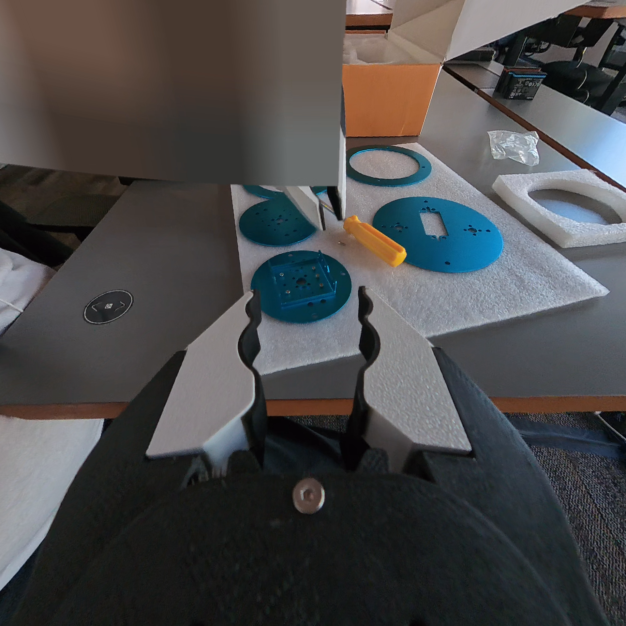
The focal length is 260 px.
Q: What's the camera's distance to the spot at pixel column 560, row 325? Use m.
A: 0.192 m
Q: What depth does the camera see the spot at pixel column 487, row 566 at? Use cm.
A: 4.2 cm
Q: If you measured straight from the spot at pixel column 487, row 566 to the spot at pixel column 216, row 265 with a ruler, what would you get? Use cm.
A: 23.7 cm
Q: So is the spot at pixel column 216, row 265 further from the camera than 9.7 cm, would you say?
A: yes
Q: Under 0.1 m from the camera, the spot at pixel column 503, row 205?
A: no
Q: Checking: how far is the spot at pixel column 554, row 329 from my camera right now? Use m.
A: 0.189 m
